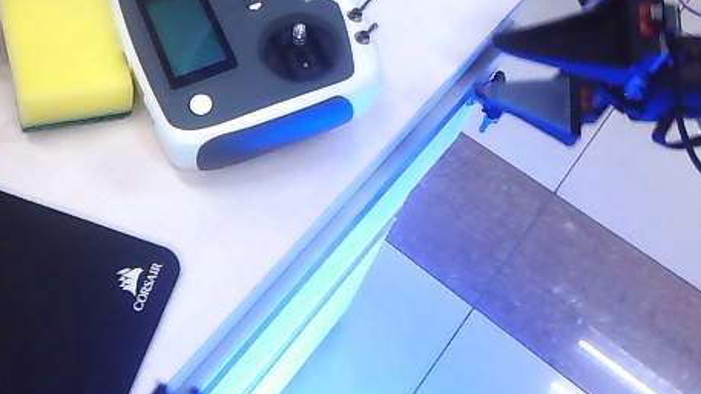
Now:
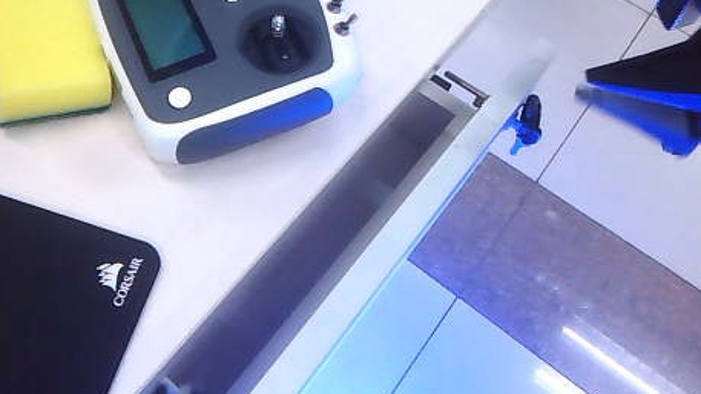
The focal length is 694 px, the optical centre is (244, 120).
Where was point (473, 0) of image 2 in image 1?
[494, 10]
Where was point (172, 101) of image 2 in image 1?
[193, 108]
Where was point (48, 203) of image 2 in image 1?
[69, 207]
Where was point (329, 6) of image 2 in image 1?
[349, 15]
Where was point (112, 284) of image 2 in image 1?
[132, 289]
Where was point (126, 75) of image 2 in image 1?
[148, 82]
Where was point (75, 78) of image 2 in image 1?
[98, 84]
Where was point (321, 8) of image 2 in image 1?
[342, 17]
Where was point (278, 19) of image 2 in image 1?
[299, 27]
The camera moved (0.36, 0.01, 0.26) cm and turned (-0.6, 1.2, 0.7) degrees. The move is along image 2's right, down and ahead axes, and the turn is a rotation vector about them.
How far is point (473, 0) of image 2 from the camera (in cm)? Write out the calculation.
Match in image 1: (494, 10)
Lens distortion: small
Corrected for the turn = (494, 10) rotated by (0.6, -1.2, -0.7) degrees = (477, 0)
Parallax in x = 477 - 473 = 4 px, too small to triangulate
Depth ~ 54.2 cm
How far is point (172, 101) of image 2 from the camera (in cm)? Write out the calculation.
Match in image 1: (193, 108)
Lens distortion: small
Corrected for the turn = (193, 108) rotated by (0.6, -1.2, -0.7) degrees = (178, 101)
Parallax in x = 178 - 172 = 6 px, too small to triangulate
Depth ~ 41.0 cm
